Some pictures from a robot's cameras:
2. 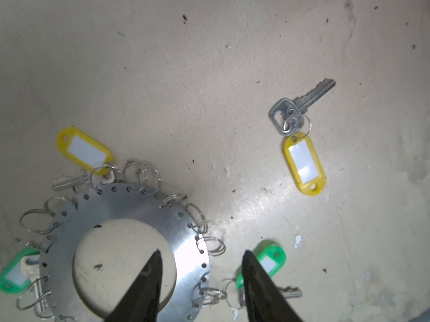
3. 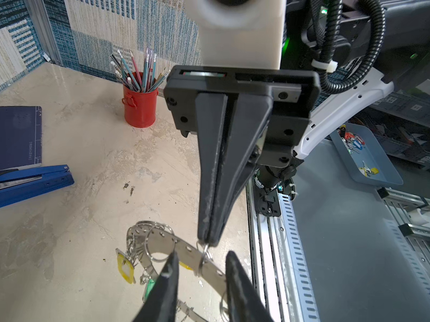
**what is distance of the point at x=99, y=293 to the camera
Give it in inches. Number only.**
11.6

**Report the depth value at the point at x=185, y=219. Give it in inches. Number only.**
16.3

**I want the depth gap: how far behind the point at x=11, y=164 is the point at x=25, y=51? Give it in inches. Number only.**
6.5

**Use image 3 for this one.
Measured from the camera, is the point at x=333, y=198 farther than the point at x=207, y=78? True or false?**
true

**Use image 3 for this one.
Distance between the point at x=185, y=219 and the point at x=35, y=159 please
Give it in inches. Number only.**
13.9

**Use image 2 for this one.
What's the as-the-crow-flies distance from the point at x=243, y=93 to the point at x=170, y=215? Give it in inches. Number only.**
4.2

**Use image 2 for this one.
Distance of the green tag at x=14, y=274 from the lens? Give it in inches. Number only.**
5.6

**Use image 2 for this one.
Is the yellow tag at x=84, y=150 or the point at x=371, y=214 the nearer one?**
yellow tag at x=84, y=150

